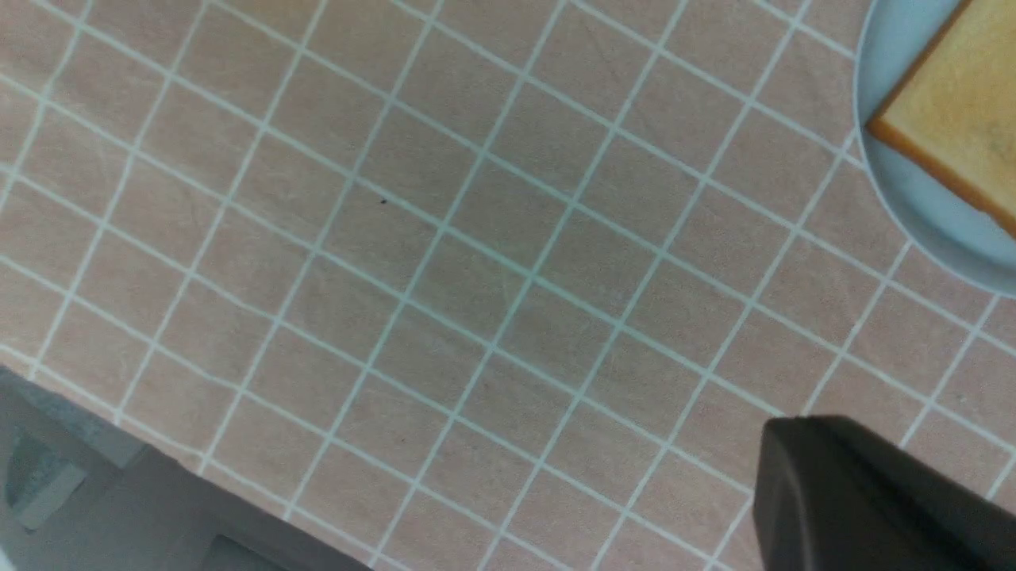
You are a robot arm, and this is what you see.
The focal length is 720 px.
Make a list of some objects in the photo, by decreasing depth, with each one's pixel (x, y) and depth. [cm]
- light blue plate: [961, 238], 33.5 cm
- bread slice: [952, 113], 31.1 cm

